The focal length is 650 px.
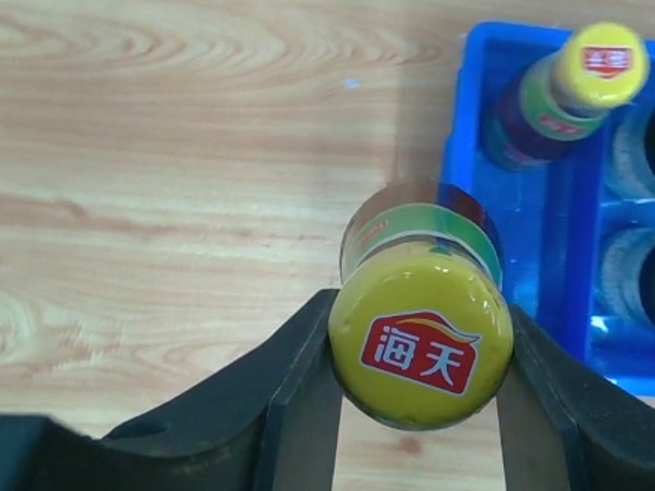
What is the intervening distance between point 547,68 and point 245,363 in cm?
21.7

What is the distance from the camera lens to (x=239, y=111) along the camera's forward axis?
44.1 cm

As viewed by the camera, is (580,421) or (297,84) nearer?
(580,421)

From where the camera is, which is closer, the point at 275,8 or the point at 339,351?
the point at 339,351

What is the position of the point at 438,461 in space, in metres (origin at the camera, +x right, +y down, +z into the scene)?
(0.076, 0.147, 0.437)

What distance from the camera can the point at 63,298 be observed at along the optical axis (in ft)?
1.493

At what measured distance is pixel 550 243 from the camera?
16.59 inches

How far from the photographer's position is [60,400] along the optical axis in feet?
1.500

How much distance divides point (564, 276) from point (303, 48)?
0.232 m

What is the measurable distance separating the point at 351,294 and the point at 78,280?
37.9cm

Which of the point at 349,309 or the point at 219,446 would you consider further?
the point at 349,309

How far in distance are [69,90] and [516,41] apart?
0.958 ft

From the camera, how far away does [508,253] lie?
1.396 feet

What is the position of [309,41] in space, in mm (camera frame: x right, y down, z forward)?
(-11, -137, 436)

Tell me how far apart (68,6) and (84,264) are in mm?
170

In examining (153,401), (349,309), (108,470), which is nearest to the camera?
(108,470)

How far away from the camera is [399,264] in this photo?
0.360ft

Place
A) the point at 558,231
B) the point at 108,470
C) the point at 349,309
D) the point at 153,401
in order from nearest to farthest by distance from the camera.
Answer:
1. the point at 108,470
2. the point at 349,309
3. the point at 558,231
4. the point at 153,401

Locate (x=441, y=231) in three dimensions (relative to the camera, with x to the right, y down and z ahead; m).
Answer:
(0.023, -0.003, 0.126)

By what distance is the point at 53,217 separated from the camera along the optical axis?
454mm

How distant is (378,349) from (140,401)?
1.232 feet

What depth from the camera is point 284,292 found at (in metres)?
0.443

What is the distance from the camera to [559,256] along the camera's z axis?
41.9 cm
